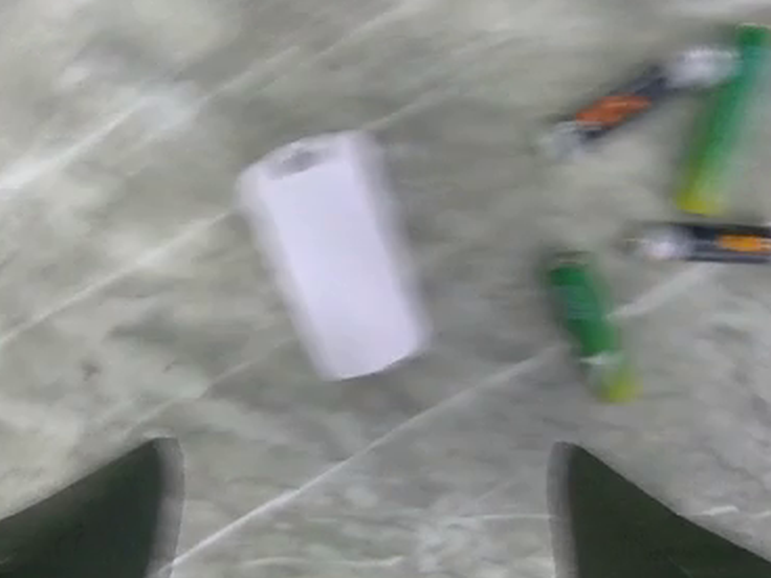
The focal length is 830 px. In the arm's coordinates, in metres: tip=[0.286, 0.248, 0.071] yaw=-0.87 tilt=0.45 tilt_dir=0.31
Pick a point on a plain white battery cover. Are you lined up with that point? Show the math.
Plain white battery cover: at (317, 197)
Spot straight below the gripper: (326, 324)
Error right in the picture ≈ -0.001 m
Error up in the picture ≈ 0.032 m
Picture right, in the arm's axes = (cos(yaw), sin(yaw)) = (cos(-0.87), sin(-0.87)) = (0.645, -0.764)
Picture up, in the arm's axes = (-sin(yaw), cos(yaw)) = (0.764, 0.645)
Move = error right × picture right + error up × picture up = -0.001 × (0.645, -0.764) + 0.032 × (0.764, 0.645) = (0.024, 0.021) m
Goal = tip + move = (0.286, 0.248) + (0.024, 0.021) = (0.310, 0.269) m
Distance to move = √(0.024² + 0.021²) = 0.032 m
Lined up (within 0.02 m)? 0.032 ≥ 0.02, so no
